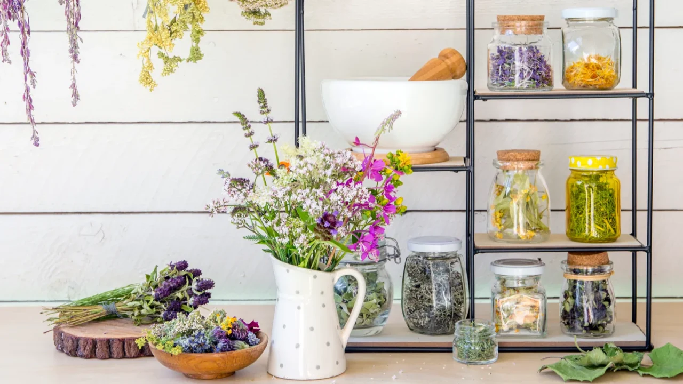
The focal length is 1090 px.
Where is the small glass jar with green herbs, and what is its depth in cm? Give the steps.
Position in the image: (372, 291)
Opposite edges: (355, 336), (382, 236)
Size in pixels = √((382 - 355)² + (336 - 236)²) = 104 px
True size ≈ 13.2 cm
Depth = focal length · true size / size in pixels = 1090 · 13.2 / 104 = 138.3 cm
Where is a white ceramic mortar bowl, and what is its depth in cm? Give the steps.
Position in the image: (390, 97)
Opposite edges: (324, 106), (461, 113)
Size in pixels = √((461 - 324)² + (113 - 106)²) = 137 px
True size ≈ 16.4 cm
Depth = focal length · true size / size in pixels = 1090 · 16.4 / 137 = 130.5 cm
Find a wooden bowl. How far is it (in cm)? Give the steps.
Position in the image: (211, 361)
Opposite edges: (163, 365), (260, 355)
Size in pixels = √((260 - 163)² + (365 - 355)²) = 98 px
True size ≈ 11.0 cm
Depth = focal length · true size / size in pixels = 1090 · 11.0 / 98 = 122.3 cm
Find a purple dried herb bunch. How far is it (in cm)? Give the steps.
Position in the image: (141, 298)
Opposite edges: (48, 319), (214, 284)
Size in pixels = √((214 - 48)² + (319 - 284)²) = 170 px
True size ≈ 21.2 cm
Depth = focal length · true size / size in pixels = 1090 · 21.2 / 170 = 135.9 cm
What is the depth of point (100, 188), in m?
1.55
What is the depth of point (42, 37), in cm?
152.1
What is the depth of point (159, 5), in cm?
124.8
